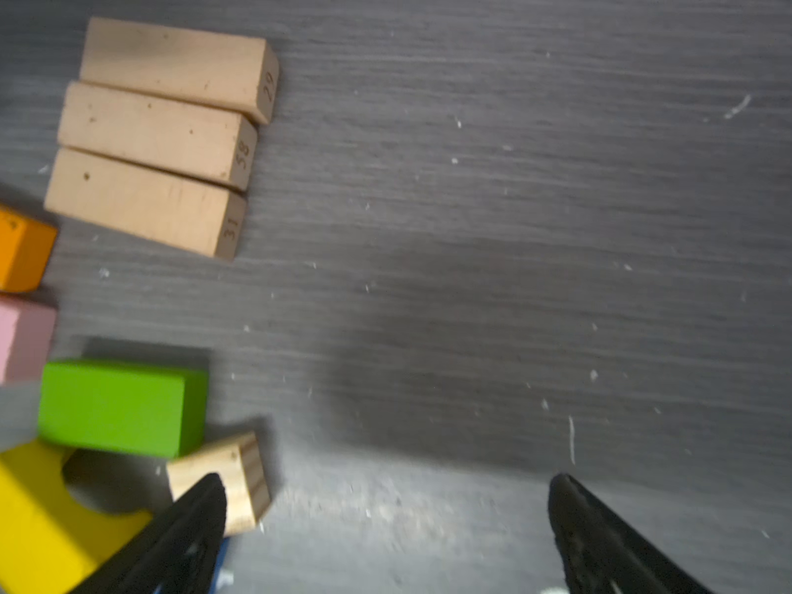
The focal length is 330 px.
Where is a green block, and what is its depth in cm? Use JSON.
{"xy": [111, 405], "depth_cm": 12.7}
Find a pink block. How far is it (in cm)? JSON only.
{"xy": [12, 341], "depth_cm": 13.2}
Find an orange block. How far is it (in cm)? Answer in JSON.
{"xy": [15, 238], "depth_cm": 13.4}
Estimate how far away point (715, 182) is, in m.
0.126
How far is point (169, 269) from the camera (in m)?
0.142
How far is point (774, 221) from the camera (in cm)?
12.4
